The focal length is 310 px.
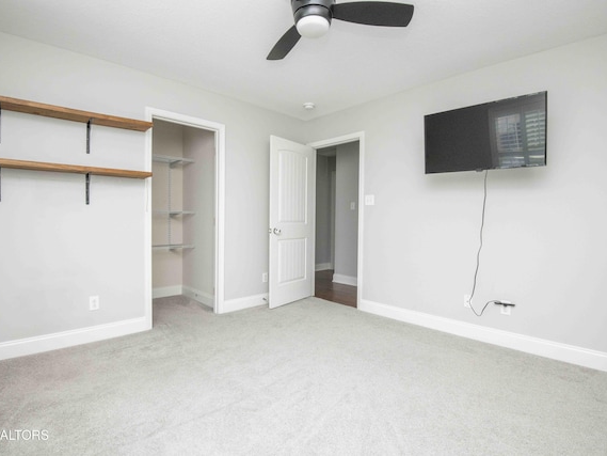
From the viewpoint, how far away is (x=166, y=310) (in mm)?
3606

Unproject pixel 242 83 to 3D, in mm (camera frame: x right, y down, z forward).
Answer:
(-633, -1487, 3174)

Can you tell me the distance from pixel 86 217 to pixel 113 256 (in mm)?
412

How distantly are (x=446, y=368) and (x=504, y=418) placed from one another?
564mm

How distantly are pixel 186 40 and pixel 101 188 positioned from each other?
145 centimetres

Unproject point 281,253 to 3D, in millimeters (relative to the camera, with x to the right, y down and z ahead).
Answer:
(-284, 317, 3819)

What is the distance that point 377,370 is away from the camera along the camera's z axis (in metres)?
2.25

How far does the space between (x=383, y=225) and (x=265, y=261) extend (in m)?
1.54

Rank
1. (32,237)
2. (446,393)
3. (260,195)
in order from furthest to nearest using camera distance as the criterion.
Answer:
1. (260,195)
2. (32,237)
3. (446,393)

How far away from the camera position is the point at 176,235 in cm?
440

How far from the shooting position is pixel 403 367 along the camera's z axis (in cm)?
230

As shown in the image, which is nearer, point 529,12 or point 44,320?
point 529,12

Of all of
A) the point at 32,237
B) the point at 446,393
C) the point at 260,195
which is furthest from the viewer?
the point at 260,195

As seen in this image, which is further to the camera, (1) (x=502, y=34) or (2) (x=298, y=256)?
(2) (x=298, y=256)

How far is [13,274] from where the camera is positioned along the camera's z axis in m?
2.30

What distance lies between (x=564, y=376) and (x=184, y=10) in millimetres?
3605

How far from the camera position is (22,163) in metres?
2.17

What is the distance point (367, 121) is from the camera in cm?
367

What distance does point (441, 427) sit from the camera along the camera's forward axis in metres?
1.64

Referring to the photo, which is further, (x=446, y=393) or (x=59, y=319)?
(x=59, y=319)

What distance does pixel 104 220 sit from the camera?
2.70 meters

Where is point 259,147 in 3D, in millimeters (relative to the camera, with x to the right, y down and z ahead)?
(-557, -1008, 3880)

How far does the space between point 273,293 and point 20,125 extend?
2.79m
